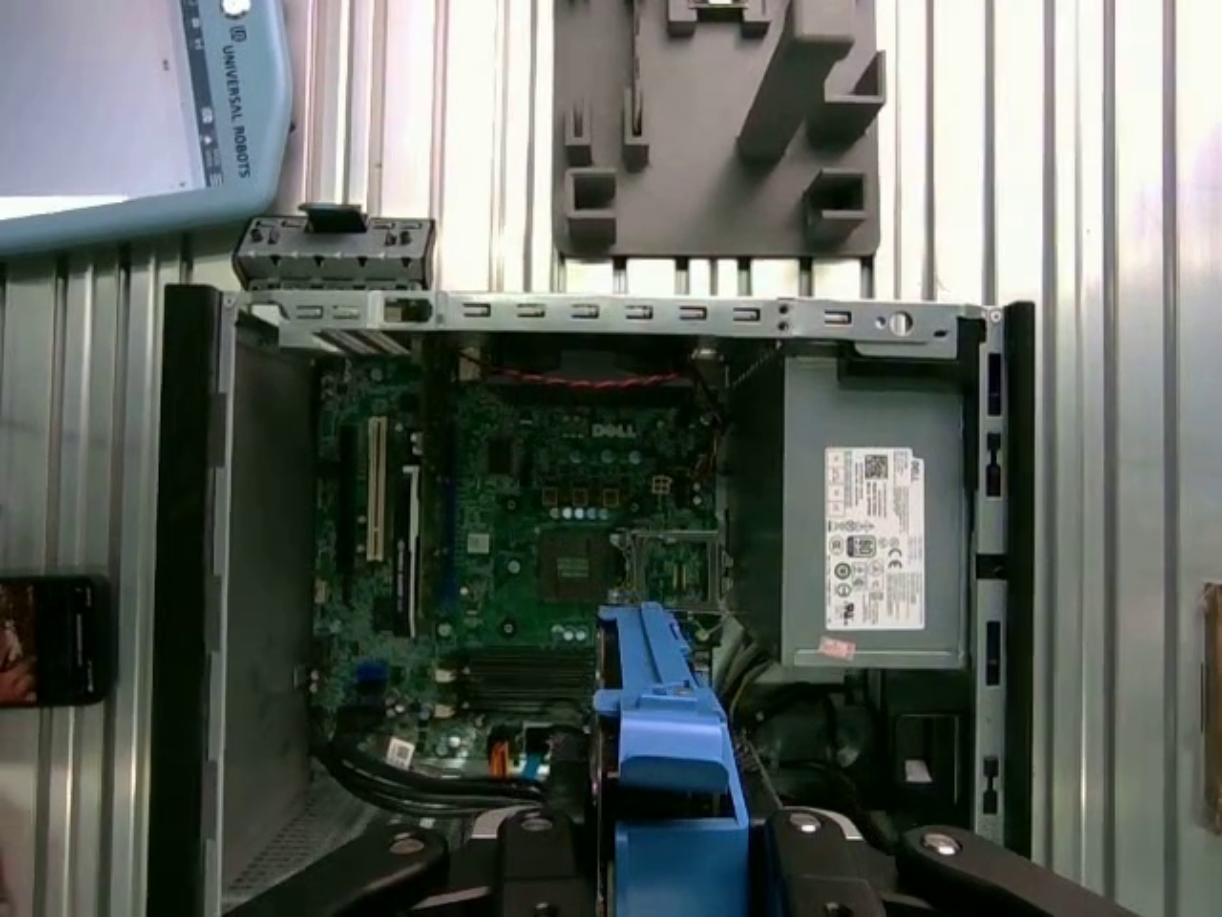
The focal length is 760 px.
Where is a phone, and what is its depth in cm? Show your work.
Location: (58, 639)
Edges: (57, 575), (57, 705)
Apparent span = 705 - 575 = 130 px
Physical span ≈ 8.0 cm
Depth = focal length · physical span / apparent span = 760 · 8.0 / 130 = 46.8 cm
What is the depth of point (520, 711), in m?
0.455
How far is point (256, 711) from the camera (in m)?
0.384
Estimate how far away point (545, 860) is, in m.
0.098
